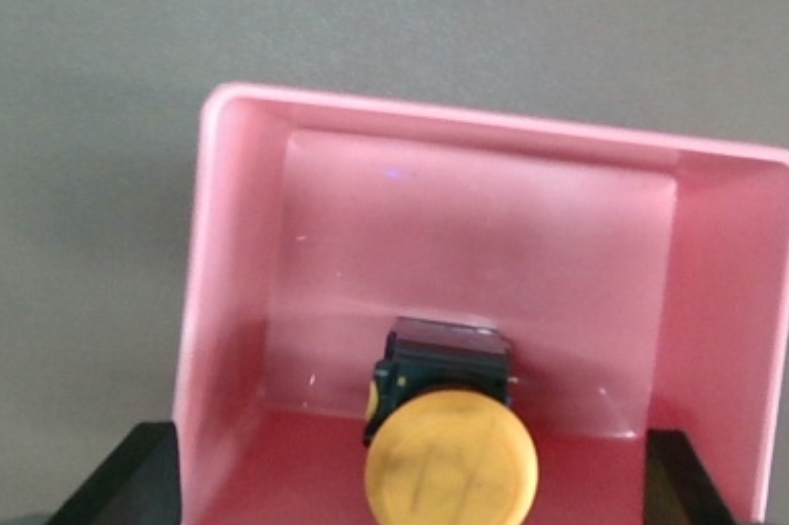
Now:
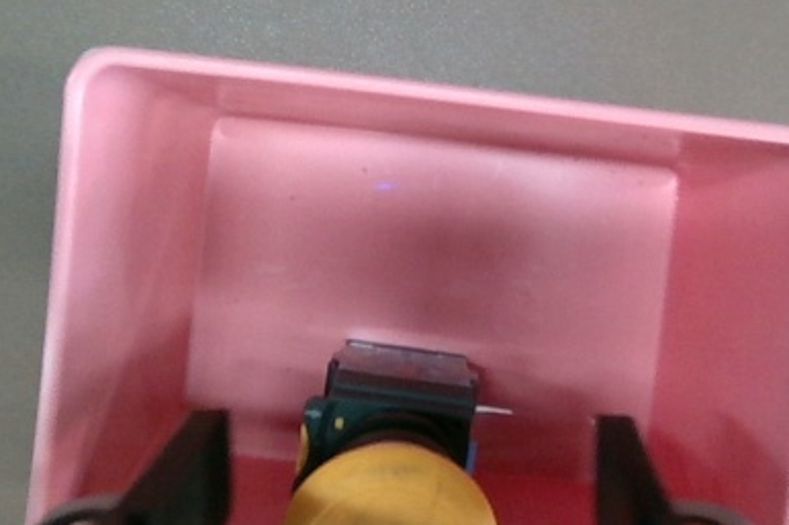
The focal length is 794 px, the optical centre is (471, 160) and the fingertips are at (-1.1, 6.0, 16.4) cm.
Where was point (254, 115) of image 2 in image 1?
[321, 128]
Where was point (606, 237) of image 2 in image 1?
[615, 233]
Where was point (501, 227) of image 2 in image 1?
[527, 224]
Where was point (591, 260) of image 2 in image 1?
[603, 252]
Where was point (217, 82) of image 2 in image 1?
[304, 106]
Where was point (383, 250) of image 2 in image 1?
[428, 242]
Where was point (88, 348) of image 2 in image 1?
[212, 323]
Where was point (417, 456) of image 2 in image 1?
[474, 399]
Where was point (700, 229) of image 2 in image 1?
[693, 228]
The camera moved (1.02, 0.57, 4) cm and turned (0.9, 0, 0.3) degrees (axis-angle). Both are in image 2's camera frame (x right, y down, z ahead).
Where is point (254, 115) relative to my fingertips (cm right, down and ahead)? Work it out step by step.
In image 1: (321, 128)
Lens distortion: small
Corrected for the turn = (321, 128) rotated by (-0.9, 0, -0.3) degrees = (321, 141)
Disparity in x = 321 - 254 = 67 px
Pixels from centre = 321 - 471 = -150 px
Depth = (focal length × move right - pixels from centre × move ahead) / disparity = (794 × 1.02 - (-150) × 4) / 67 = (809.88 - (-600)) / 67 = 1409.88 / 67 = 21.0 cm
Right of the camera = (x - centre x) × depth / focal length = (254 - 471) × 21.0 / 794 = -5.7 cm
Down from the camera = (y - centre y) × depth / focal length = (115 - 160) × 21.0 / 794 = -1.2 cm
From the fingertips = (right, down, depth) - fingertips = (-5.7, -1.2, 21.0) - (-1.1, 6.0, 16.4) = (-4.6, -7.2, 4.6) cm
Would closing now pinch that exact spot? no
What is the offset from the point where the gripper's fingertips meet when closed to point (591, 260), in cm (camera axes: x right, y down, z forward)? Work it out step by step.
In image 1: (603, 252)
Lens distortion: small
Corrected for the turn = (603, 252) rotated by (-0.9, 0, -0.3) degrees = (604, 264)
Disparity in x = 604 - 591 = 13 px
Pixels from centre = 604 - 471 = 133 px
Depth = (focal length × move right - pixels from centre × move ahead) / disparity = (794 × 1.02 - 133 × 4) / 13 = (809.88 - 532) / 13 = 277.88 / 13 = 21.4 cm
Right of the camera = (x - centre x) × depth / focal length = (591 - 471) × 21.4 / 794 = 3.2 cm
Down from the camera = (y - centre y) × depth / focal length = (260 - 160) × 21.4 / 794 = 2.7 cm
From the fingertips = (right, down, depth) - fingertips = (3.2, 2.7, 21.4) - (-1.1, 6.0, 16.4) = (4.3, -3.3, 5.0) cm
Would closing now pinch that exact spot? no
